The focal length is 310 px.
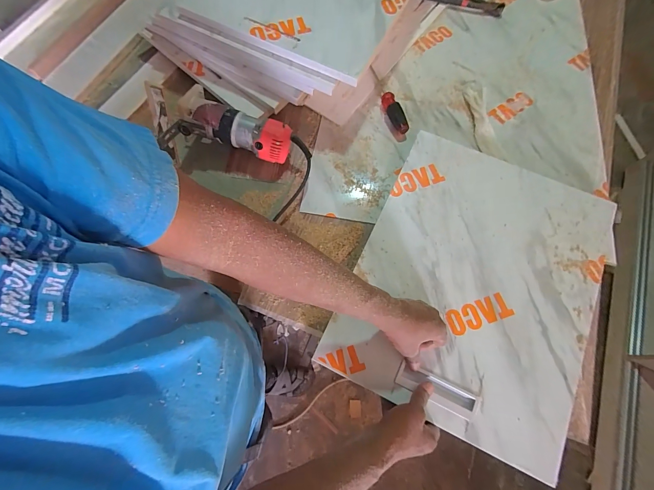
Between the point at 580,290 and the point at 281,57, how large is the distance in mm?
703

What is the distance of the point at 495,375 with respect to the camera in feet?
1.630

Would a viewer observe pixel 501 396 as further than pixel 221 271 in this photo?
Yes

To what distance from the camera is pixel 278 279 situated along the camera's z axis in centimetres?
33.0

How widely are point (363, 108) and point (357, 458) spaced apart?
2.221 ft

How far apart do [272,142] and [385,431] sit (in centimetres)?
51.8

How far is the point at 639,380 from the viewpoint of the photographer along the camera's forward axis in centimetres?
126.2

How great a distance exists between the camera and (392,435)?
0.403 metres

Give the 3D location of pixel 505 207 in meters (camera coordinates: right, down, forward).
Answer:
(0.341, -0.071, 0.585)

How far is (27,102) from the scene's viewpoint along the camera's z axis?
17.1 cm

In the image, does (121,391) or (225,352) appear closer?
(121,391)

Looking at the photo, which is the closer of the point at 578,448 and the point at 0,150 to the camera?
the point at 0,150

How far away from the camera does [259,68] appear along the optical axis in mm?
626

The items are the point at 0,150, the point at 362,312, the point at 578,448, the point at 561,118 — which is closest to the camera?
the point at 0,150

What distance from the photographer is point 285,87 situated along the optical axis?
0.625m

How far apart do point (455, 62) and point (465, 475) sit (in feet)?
4.713

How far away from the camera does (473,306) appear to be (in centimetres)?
53.1

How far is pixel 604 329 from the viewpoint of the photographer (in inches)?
53.80

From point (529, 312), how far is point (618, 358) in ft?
3.943

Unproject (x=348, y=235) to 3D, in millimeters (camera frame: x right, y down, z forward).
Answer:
(42, -18, 593)

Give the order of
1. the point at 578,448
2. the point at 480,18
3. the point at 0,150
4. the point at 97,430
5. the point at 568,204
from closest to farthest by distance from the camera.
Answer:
1. the point at 0,150
2. the point at 97,430
3. the point at 568,204
4. the point at 480,18
5. the point at 578,448

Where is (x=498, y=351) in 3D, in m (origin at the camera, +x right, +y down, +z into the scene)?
(0.284, 0.177, 0.508)

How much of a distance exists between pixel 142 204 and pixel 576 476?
5.961 feet
